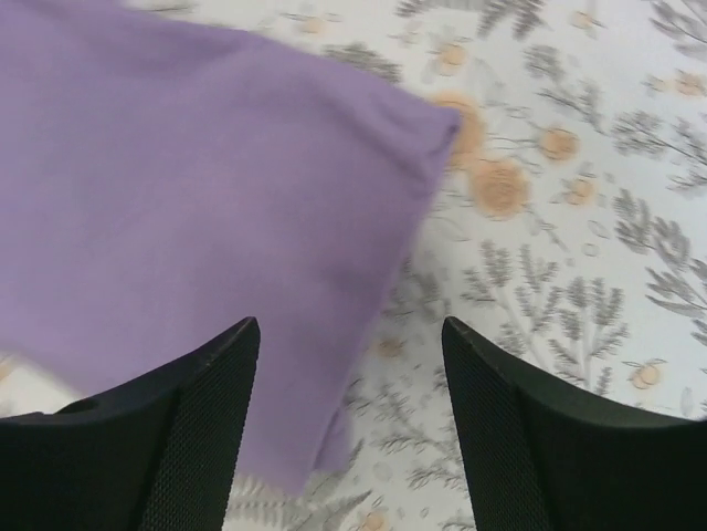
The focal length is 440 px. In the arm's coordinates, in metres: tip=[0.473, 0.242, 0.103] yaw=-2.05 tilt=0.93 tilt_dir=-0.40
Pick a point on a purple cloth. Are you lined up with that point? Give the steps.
Purple cloth: at (202, 177)
Going straight down, the gripper lands at: (368, 315)
Gap right in the image ≈ -0.089 m
Gap up in the image ≈ 0.073 m
Image right, in the arm's axes = (cos(yaw), sin(yaw)) = (cos(-2.05), sin(-2.05)) = (-0.461, -0.887)
Image up, in the arm's axes = (-sin(yaw), cos(yaw)) = (0.887, -0.461)
Move = gap right · image right + gap up · image up = -0.089 · (-0.461, -0.887) + 0.073 · (0.887, -0.461) = (0.106, 0.045) m
Goal = tip + move = (0.473, 0.242) + (0.106, 0.045) = (0.579, 0.287) m
Distance to move = √(0.106² + 0.045²) = 0.115 m
Lined up (within 0.02 m)? 0.115 ≥ 0.02, so no
